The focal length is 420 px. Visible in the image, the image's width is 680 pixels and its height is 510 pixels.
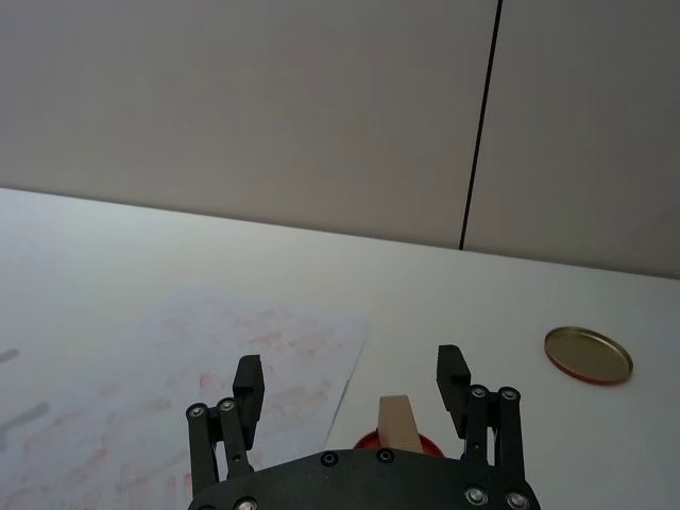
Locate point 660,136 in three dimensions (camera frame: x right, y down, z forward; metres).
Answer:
(0.299, -0.111, 0.386)

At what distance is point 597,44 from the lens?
0.367 metres

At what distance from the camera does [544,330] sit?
1.197 feet

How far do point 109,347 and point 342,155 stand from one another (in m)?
0.306

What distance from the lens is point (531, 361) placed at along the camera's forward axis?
33.5 cm

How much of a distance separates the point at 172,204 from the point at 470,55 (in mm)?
417

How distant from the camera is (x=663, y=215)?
1.364 feet

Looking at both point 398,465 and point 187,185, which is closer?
point 398,465

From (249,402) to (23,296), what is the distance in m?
0.378

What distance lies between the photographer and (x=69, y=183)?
0.609 m

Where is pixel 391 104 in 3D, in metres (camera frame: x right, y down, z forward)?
(0.055, -0.159, 0.440)

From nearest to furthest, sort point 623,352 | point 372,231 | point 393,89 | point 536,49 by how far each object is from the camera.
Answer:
point 623,352
point 536,49
point 393,89
point 372,231

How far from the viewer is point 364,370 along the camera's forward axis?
330mm

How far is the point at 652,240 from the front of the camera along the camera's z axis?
430 millimetres

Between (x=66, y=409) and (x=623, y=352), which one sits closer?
(x=66, y=409)

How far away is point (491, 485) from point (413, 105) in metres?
0.395

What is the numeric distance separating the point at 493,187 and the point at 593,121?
108 millimetres

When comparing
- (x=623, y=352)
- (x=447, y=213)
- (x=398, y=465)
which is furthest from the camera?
(x=447, y=213)

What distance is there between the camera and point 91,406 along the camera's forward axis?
303 millimetres

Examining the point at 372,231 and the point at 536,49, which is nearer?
the point at 536,49

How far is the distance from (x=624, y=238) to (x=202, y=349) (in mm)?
435

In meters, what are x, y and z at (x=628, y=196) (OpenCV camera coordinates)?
(0.291, -0.060, 0.417)

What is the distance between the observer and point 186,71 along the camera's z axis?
48.4cm
